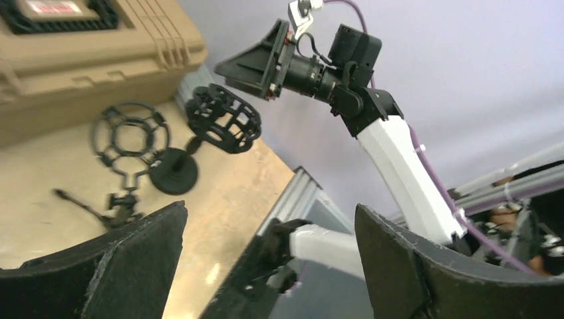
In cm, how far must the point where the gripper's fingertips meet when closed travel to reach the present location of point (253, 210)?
57.8

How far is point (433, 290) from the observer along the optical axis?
0.071 metres

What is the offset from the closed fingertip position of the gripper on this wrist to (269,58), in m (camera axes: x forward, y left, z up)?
(0.263, 0.017, 0.173)

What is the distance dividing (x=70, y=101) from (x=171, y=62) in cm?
17.0

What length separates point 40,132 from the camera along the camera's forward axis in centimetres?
49.1

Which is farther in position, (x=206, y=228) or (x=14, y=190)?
(x=206, y=228)

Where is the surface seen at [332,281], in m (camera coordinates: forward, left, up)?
(0.760, -0.124, -0.319)

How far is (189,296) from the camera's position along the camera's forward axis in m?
0.543

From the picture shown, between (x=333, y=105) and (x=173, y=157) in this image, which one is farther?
(x=173, y=157)

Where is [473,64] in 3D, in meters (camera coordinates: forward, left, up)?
(0.571, -0.377, 0.198)

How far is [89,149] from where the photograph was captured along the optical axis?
0.546 m

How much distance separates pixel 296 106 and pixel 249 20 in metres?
0.239

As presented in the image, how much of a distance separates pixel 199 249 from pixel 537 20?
0.766 metres

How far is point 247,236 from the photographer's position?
0.673m

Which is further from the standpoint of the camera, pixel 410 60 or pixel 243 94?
pixel 243 94

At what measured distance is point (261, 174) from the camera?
0.779 metres

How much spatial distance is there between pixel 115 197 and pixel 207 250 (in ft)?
0.930

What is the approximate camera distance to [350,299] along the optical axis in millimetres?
771

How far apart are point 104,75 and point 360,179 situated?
0.647m

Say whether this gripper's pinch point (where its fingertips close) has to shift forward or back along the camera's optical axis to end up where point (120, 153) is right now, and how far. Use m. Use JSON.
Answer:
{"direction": "forward", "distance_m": 0.224}

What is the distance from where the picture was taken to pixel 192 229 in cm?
60.1

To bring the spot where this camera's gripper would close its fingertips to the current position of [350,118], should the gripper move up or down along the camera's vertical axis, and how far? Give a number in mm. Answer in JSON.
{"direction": "up", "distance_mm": 90}

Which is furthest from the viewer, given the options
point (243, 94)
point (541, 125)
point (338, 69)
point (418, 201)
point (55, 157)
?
point (243, 94)

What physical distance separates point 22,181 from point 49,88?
0.197 metres

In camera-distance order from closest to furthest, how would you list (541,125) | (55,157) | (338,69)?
(338,69), (55,157), (541,125)

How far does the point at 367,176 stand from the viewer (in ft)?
2.621

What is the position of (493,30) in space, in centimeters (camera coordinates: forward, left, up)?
(53.0, -38.9, 24.6)
